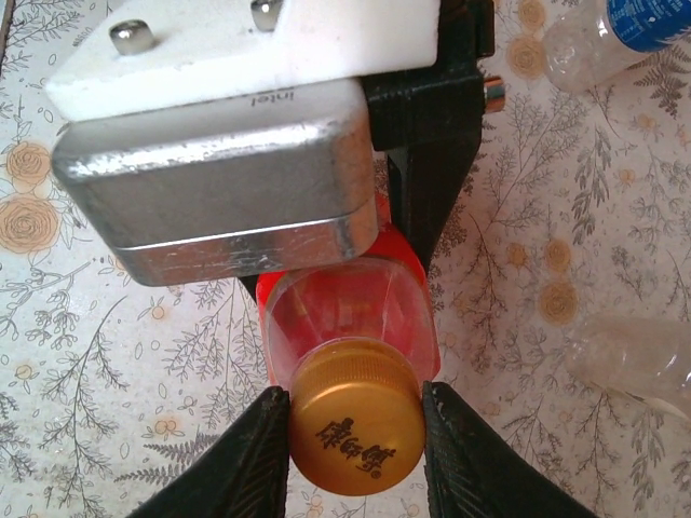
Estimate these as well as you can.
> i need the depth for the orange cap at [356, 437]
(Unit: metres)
0.088 m
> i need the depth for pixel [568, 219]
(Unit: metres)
0.364 m
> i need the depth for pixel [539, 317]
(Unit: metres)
0.353 m
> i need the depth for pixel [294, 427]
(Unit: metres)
0.088 m
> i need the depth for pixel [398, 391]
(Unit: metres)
0.087 m
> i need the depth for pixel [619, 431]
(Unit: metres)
0.364 m
